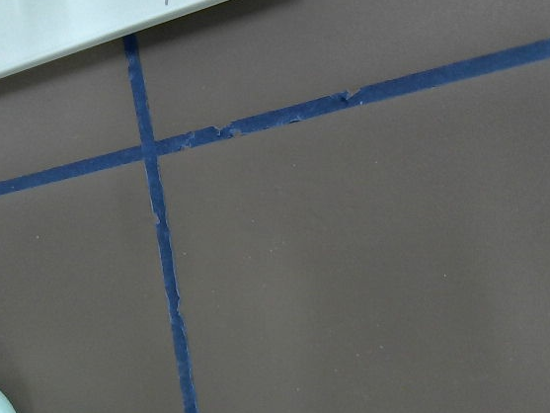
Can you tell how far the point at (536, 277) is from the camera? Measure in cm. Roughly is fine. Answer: 23 cm
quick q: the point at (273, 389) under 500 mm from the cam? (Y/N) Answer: Y
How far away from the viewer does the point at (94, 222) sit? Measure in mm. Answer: 309 mm
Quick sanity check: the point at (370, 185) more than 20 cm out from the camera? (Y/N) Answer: Y
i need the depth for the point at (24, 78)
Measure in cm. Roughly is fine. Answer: 32 cm
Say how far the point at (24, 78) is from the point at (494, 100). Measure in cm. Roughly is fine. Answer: 31 cm
